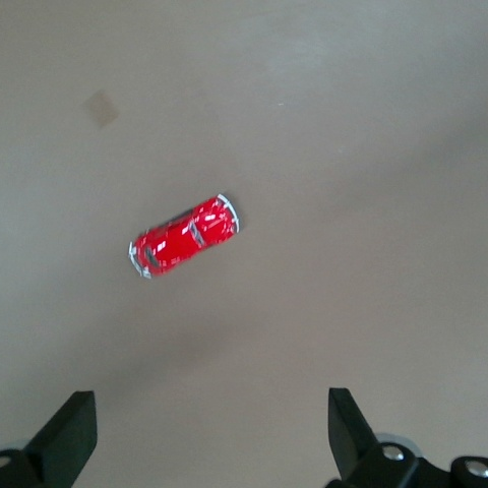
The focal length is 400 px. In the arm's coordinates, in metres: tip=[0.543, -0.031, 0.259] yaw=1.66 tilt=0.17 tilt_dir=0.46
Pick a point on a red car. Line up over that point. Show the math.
Red car: at (205, 226)
Going straight down, the gripper lands at: (214, 246)
Gap right in the image ≈ -0.008 m
Gap up in the image ≈ 0.027 m
Image right, in the arm's axes = (cos(yaw), sin(yaw)) = (cos(1.66), sin(1.66)) = (-0.089, 0.996)
Image up, in the arm's axes = (-sin(yaw), cos(yaw)) = (-0.996, -0.089)
Move = gap right × image right + gap up × image up = -0.008 × (-0.089, 0.996) + 0.027 × (-0.996, -0.089) = (-0.026, -0.010) m
Target = tip + move = (0.543, -0.031) + (-0.026, -0.010) = (0.517, -0.041) m
Distance to move = √((-0.026)² + (-0.010)²) = 0.028 m
Lined up to begin with (within 0.02 m)? 0.028 ≥ 0.02, so no
